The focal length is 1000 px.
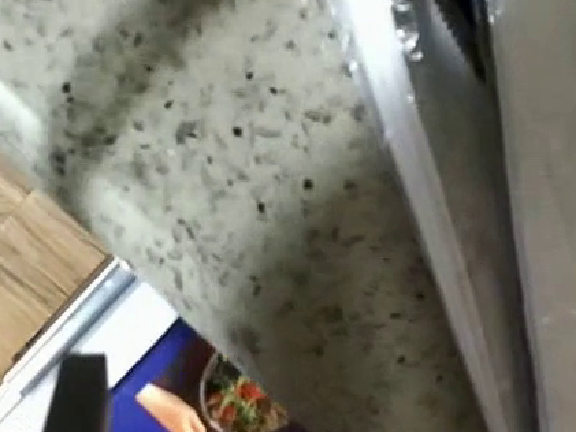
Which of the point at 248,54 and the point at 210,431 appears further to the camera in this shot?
the point at 210,431

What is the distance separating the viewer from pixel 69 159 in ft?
0.755

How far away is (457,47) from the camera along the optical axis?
0.215 meters

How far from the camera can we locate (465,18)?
215 mm

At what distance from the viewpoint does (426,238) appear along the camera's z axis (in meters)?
0.224

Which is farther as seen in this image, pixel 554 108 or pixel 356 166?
pixel 356 166

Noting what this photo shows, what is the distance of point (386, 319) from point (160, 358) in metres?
0.096

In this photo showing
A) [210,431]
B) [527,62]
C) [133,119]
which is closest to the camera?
[527,62]

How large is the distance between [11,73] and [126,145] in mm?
31

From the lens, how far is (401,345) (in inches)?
9.63

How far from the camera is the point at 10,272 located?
3.582 ft

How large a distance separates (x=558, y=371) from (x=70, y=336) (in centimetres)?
16.0

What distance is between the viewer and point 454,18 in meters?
0.214

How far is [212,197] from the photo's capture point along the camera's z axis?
0.771 feet

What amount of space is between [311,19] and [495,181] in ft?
0.181

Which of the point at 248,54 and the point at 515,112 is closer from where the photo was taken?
the point at 515,112

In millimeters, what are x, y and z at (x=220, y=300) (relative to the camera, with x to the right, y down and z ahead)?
(-16, 20, 239)

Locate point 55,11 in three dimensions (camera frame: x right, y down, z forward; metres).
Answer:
(-0.053, -0.046, 0.226)

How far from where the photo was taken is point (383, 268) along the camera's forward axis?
242 mm

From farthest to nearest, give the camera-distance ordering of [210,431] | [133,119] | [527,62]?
[210,431], [133,119], [527,62]

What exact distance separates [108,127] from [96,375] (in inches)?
3.83

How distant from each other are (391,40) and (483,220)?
0.143 ft

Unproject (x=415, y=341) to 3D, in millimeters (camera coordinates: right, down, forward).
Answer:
(30, 30, 245)
